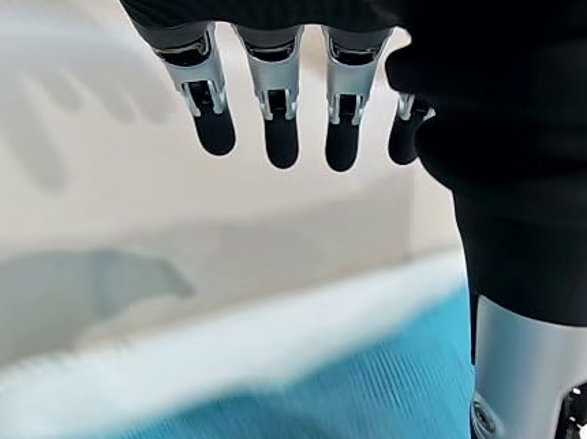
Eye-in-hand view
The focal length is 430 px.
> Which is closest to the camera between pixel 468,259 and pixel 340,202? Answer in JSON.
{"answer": "pixel 468,259"}
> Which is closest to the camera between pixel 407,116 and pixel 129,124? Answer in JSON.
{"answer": "pixel 407,116"}
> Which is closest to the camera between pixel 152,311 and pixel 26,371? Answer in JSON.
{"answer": "pixel 26,371"}
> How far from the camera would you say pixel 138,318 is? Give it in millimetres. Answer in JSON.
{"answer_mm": 232}
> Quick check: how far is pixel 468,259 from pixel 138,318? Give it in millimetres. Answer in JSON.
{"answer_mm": 206}
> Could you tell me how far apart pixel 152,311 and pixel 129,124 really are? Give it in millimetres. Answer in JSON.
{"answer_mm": 101}
